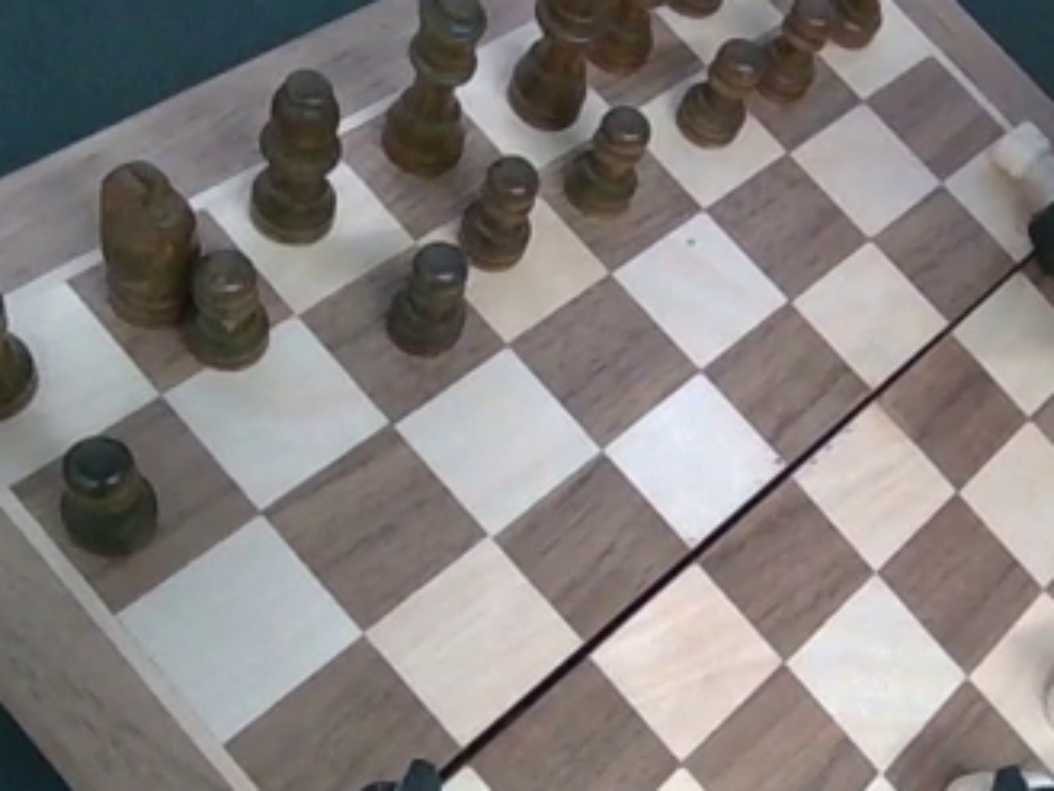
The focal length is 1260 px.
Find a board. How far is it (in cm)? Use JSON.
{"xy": [398, 539], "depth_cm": 24.0}
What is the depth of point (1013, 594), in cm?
28.3
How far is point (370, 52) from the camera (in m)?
0.28
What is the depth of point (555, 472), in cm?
25.7
